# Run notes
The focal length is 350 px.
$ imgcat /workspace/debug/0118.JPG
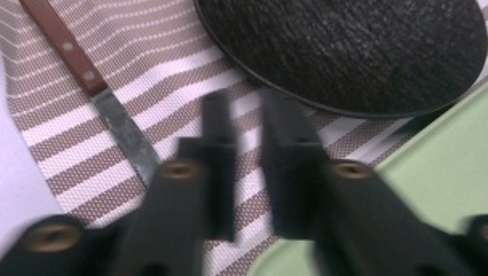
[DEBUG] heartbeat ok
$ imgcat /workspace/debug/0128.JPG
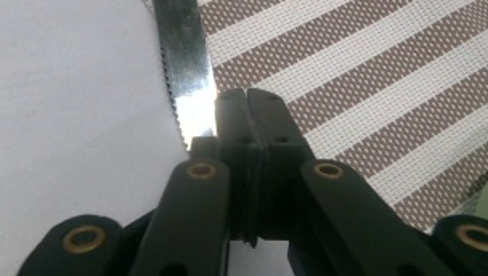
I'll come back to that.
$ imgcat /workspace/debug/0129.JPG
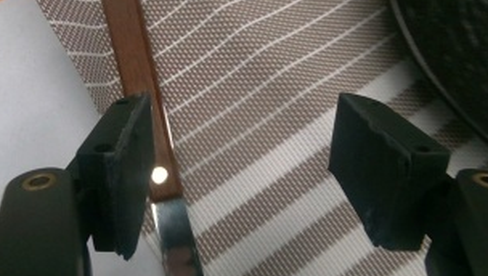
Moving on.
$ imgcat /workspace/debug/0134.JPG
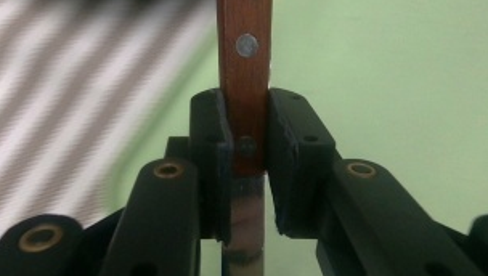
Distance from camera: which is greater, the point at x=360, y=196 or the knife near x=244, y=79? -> the knife near x=244, y=79
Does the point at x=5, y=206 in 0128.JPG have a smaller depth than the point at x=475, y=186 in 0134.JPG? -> yes
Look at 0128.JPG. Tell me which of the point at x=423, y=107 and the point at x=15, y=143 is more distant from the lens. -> the point at x=423, y=107
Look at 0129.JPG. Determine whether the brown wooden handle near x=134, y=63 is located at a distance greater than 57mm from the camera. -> yes
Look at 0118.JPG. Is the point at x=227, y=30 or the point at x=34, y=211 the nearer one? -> the point at x=34, y=211
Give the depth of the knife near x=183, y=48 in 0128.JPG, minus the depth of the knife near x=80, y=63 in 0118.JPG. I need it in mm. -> -94mm
